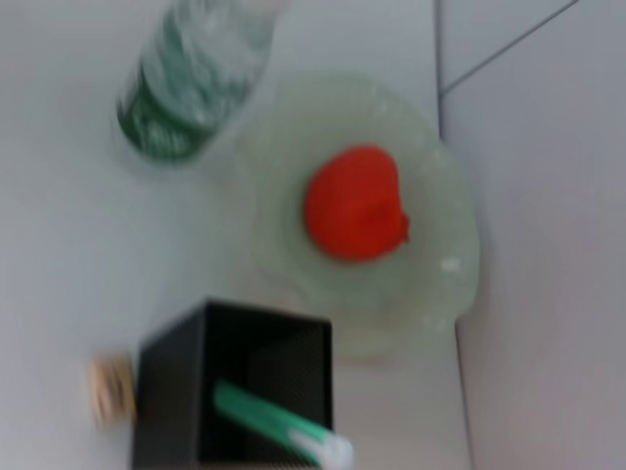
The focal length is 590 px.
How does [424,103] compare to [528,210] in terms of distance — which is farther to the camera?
[424,103]

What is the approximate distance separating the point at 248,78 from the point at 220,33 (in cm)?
3.5

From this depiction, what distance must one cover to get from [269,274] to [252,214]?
0.045 metres

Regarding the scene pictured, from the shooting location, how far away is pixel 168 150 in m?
0.376

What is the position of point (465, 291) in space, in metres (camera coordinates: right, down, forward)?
(0.121, 0.045, 0.493)

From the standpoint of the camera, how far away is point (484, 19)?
564mm

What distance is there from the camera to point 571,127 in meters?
0.450

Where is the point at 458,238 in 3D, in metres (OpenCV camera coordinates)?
(0.112, 0.002, 0.478)

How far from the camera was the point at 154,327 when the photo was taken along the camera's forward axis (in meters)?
0.373

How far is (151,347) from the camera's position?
344mm

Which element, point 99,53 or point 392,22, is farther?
point 392,22

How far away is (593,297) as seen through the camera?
40.3 centimetres

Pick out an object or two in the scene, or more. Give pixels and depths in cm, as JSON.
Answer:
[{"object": "bottle", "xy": [191, 83], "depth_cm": 32.2}]

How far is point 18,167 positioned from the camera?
350 mm

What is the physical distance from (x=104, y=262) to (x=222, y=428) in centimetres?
12.6

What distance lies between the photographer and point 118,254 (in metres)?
0.372

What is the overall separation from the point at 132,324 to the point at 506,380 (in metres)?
0.275
